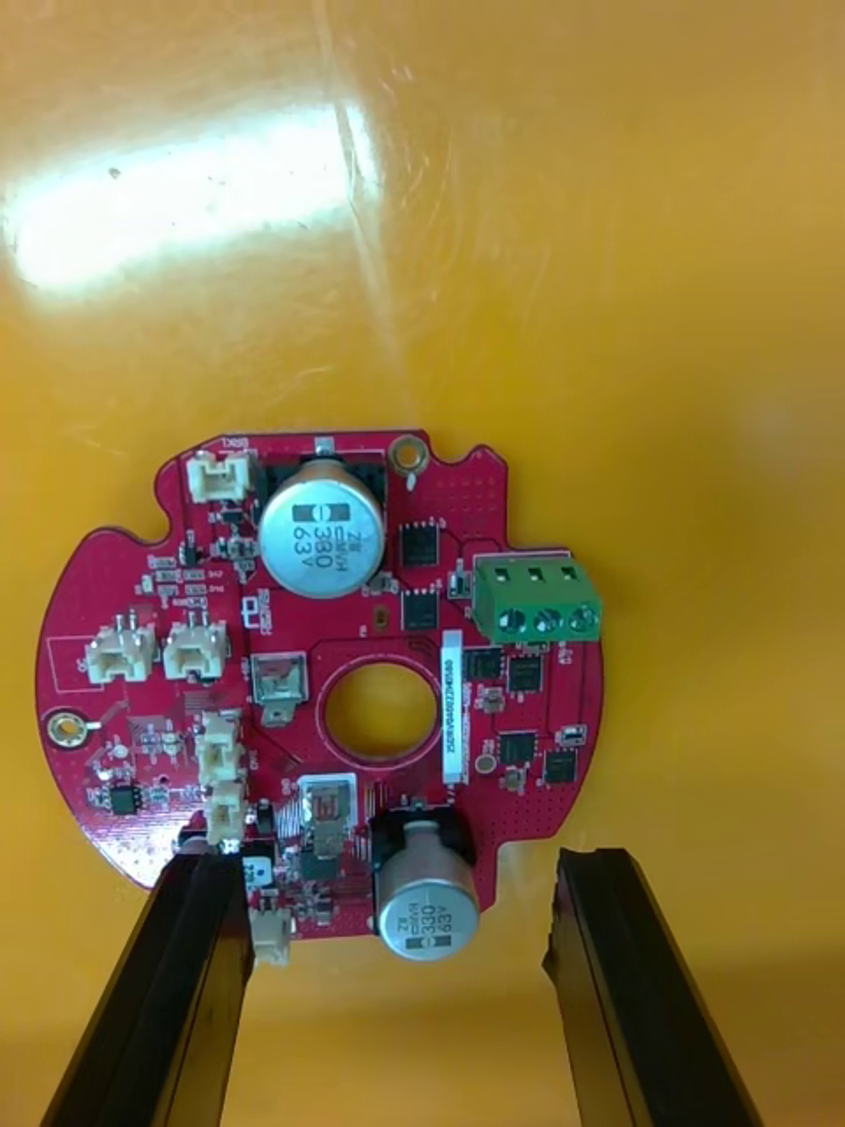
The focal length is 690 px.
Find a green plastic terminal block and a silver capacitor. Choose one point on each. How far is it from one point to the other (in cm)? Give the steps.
Green plastic terminal block: pixel (550, 596), depth ≈ 9.7 cm
Silver capacitor: pixel (321, 530), depth ≈ 8.7 cm
Gap in the image plane ≈ 3.2 cm
Depth gap = 9.7 − 8.7 = 1.0 cm
Straight-line distance = √(gap in the image plane² + depth gap²) = √(3.2² + 1.0²) = 3.4 cm
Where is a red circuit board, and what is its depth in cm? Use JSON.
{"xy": [150, 736], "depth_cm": 11.1}
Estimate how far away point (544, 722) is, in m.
0.116
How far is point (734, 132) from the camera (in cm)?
9.1
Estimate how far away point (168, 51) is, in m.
0.093
